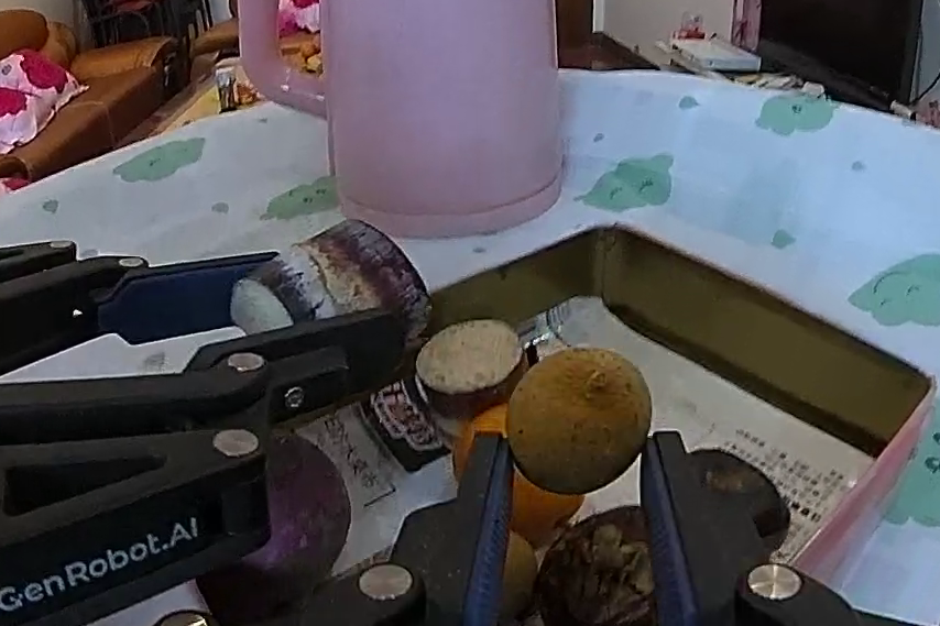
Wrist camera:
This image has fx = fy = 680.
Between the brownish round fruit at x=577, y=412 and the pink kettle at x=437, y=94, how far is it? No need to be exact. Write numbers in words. Twenty-five centimetres.
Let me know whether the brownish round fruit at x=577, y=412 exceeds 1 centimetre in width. Yes.
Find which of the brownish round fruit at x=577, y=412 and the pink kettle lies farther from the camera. The pink kettle.
